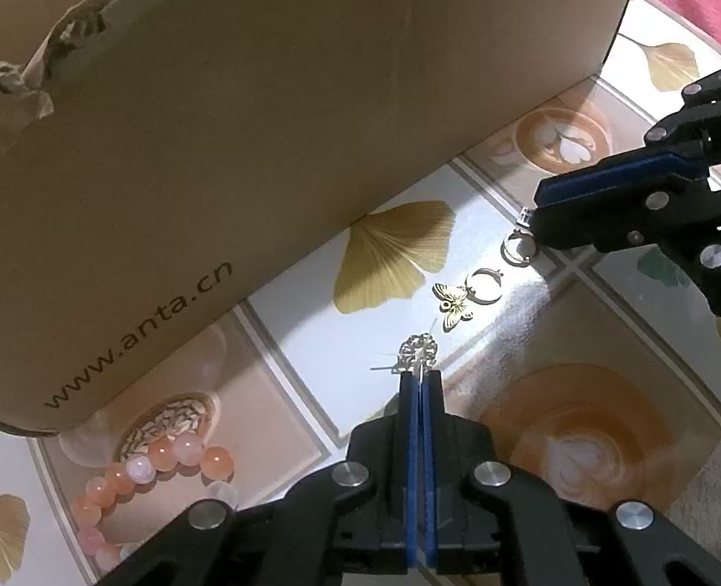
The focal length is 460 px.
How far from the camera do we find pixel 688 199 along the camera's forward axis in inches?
3.66

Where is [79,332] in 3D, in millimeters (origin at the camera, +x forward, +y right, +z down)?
(104, -75, 11)

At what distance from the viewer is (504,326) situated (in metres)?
0.136

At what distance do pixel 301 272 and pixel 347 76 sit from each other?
0.069m

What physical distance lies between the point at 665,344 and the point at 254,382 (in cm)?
13.4

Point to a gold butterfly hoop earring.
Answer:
[462, 301]

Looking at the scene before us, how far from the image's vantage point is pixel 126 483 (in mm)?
122

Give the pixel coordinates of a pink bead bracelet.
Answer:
[146,474]

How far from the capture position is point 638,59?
18.8cm

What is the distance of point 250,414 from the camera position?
13.1 cm

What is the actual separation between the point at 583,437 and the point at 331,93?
0.382 ft

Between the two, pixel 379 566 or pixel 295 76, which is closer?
pixel 379 566

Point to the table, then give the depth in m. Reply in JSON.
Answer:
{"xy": [395, 247], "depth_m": 0.152}

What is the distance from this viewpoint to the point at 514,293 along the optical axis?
0.140 m

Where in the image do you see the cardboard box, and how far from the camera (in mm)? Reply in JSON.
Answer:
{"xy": [194, 121], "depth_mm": 83}

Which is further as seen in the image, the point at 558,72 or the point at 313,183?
the point at 558,72

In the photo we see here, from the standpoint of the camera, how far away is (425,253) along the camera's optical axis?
150mm

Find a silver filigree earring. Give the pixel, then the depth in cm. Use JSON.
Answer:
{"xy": [419, 351], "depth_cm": 13.5}

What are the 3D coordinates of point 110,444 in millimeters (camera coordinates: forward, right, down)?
(130, -85, 50)

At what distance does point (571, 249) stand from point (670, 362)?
52 millimetres

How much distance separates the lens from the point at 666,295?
0.134m

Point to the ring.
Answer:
(523, 221)

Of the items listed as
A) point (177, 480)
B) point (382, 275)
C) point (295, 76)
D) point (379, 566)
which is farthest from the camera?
point (382, 275)
